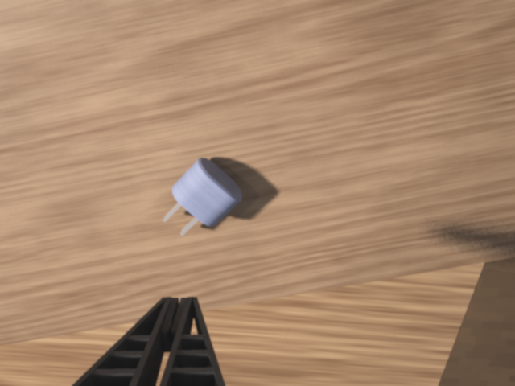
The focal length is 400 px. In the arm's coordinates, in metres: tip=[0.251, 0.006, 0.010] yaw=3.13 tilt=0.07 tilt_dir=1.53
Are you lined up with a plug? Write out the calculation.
Plug: at (205, 194)
Where the gripper would land: (207, 199)
Error right in the picture ≈ -0.001 m
Error up in the picture ≈ 0.003 m
Picture right, in the arm's axes = (cos(yaw), sin(yaw)) = (cos(3.13), sin(3.13)) = (-1.000, 0.012)
Picture up, in the arm's axes = (-sin(yaw), cos(yaw)) = (-0.012, -1.000)
Move = error right × picture right + error up × picture up = -0.001 × (-1.000, 0.012) + 0.003 × (-0.012, -1.000) = (0.001, -0.003) m
New position = tip + move = (0.251, 0.006) + (0.001, -0.003) = (0.252, 0.003) m
Length of the move = √(0.001² + (-0.003)²) = 0.003 m
Lined up (within 0.02 m)? 0.003 < 0.02, so yes
